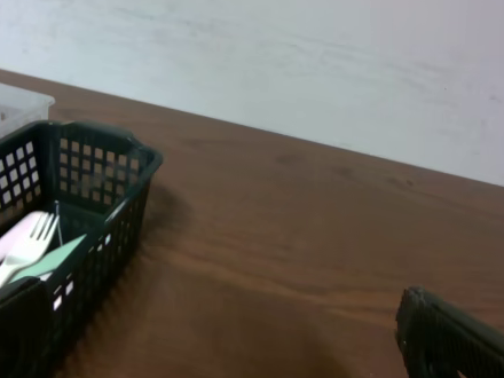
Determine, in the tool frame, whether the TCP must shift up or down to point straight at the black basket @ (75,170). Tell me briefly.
It's down in the gripper's frame.
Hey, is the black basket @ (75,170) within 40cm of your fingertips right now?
yes
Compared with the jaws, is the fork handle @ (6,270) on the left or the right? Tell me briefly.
Left for the fork handle @ (6,270).
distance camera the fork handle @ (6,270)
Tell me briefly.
The camera is 27.8cm from the fork handle @ (6,270).
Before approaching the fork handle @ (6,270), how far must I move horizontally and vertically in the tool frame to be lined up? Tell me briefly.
Move the gripper 16.2cm left and 10.9cm down.
